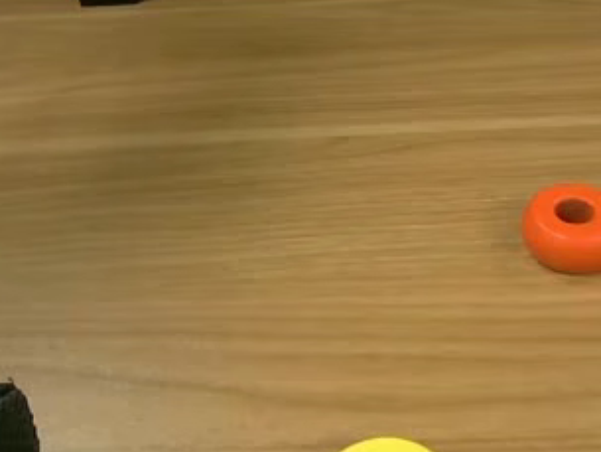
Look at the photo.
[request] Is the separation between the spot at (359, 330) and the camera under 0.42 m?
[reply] Yes
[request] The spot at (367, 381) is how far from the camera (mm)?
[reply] Depth: 289 mm.
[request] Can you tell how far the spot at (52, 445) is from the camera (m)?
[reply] Roughly 0.288 m.
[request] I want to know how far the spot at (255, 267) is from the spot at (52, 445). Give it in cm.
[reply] roughly 10.5 cm
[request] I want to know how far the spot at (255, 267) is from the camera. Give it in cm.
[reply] Close to 34.5 cm.
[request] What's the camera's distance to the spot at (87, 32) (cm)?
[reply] Its depth is about 55.3 cm.
